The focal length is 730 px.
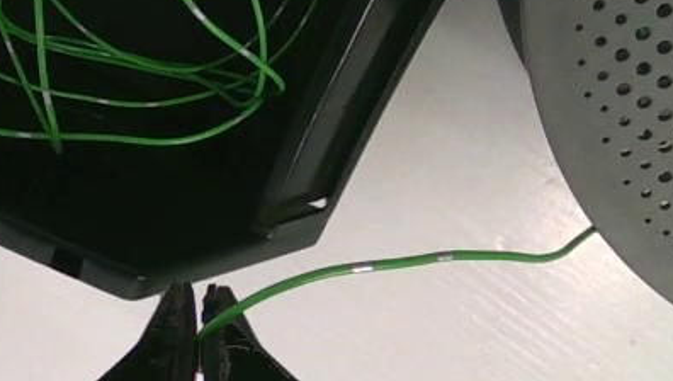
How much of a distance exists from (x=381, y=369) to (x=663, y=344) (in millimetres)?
91

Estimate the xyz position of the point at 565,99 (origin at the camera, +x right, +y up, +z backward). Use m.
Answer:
(0.040, 0.016, -0.140)

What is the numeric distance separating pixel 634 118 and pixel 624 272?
4.40 inches

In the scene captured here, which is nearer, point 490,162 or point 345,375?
point 490,162

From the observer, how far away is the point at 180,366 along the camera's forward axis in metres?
0.10

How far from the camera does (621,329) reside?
0.25 meters

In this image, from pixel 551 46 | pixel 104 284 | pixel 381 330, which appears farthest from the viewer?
pixel 381 330

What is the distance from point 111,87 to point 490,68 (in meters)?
0.11

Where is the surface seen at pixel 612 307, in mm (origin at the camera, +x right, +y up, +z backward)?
(86, -37, -249)

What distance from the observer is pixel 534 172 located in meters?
0.23

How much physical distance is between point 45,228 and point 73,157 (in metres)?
0.03

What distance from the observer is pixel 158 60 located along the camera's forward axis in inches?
8.21

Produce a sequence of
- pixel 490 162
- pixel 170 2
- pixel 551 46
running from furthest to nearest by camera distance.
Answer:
pixel 490 162 → pixel 170 2 → pixel 551 46

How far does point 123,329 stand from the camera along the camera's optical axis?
0.886 feet

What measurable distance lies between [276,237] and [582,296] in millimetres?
113

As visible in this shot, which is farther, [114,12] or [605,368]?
[605,368]

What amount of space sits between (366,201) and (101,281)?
0.324 feet

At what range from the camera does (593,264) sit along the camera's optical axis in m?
0.24

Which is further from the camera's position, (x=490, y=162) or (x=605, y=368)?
(x=605, y=368)

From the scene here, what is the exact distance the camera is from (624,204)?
0.15 meters

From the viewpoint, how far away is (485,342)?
26.0cm

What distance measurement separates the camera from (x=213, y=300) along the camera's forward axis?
127 millimetres

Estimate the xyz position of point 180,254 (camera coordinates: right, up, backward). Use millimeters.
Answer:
(-36, -15, -166)
